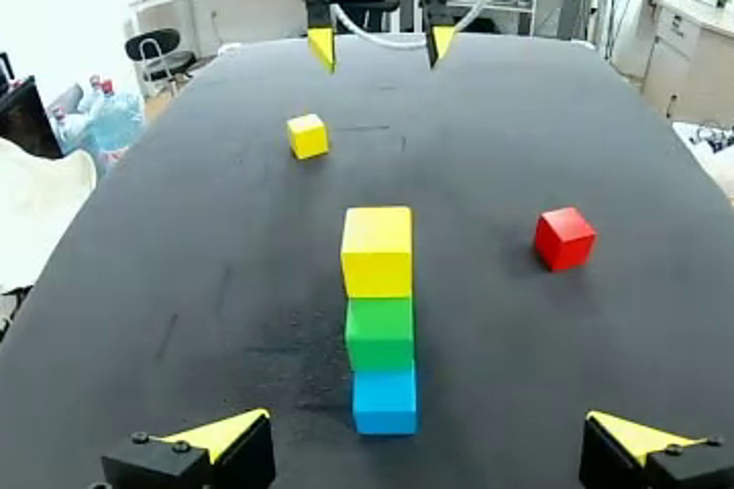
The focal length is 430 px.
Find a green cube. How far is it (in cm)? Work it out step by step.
Pixel: (380, 324)
Edges: (379, 300), (379, 369)
Apparent span = 369 - 300 = 69 px
Actual span ≈ 3.4 cm
Distance from the camera = focal length × actual span / apparent span = 430 × 3.4 / 69 = 21.2 cm
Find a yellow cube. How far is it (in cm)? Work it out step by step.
Pixel: (376, 233)
Edges: (376, 208), (376, 296)
Apparent span = 296 - 208 = 88 px
Actual span ≈ 4.2 cm
Distance from the camera = focal length × actual span / apparent span = 430 × 4.2 / 88 = 20.5 cm
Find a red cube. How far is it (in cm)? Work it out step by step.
Pixel: (561, 237)
Edges: (564, 208), (564, 267)
Apparent span = 267 - 208 = 59 px
Actual span ≈ 4.2 cm
Distance from the camera = focal length × actual span / apparent span = 430 × 4.2 / 59 = 30.6 cm
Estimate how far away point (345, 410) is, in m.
0.224
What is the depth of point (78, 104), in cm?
154.6
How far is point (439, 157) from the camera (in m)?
0.397
